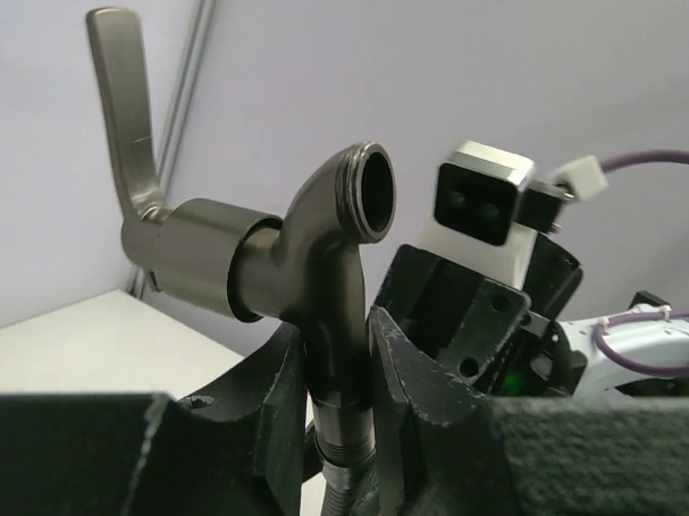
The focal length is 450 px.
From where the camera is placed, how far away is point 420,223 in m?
0.77

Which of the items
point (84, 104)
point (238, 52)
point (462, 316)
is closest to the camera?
point (462, 316)

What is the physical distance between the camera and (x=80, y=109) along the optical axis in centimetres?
66.3

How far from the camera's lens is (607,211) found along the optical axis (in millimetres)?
687

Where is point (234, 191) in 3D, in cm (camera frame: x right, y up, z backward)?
(-21.3, 12.9, -86.4)

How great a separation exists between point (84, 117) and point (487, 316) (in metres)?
0.71

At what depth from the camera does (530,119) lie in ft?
2.27

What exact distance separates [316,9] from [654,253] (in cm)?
67.2

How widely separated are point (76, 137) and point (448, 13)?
0.61 meters

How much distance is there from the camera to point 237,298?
11.1 cm

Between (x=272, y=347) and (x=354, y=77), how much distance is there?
727 mm

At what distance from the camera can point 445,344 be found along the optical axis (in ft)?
0.68

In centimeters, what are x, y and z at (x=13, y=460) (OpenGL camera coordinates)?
(-2.4, -1.5, -3.2)

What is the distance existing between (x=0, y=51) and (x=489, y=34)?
0.66m

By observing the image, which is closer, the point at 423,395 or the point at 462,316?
the point at 423,395

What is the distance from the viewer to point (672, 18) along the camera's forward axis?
2.019 ft

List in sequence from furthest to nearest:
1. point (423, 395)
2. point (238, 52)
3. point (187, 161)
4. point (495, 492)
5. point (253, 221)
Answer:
point (187, 161)
point (238, 52)
point (253, 221)
point (423, 395)
point (495, 492)

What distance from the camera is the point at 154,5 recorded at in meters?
0.71

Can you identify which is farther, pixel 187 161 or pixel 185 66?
pixel 187 161

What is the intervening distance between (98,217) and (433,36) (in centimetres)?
64.8

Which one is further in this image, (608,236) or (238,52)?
(238,52)

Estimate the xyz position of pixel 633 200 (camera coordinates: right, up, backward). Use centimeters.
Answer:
(44.2, 8.8, -67.4)

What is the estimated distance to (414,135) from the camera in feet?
2.45
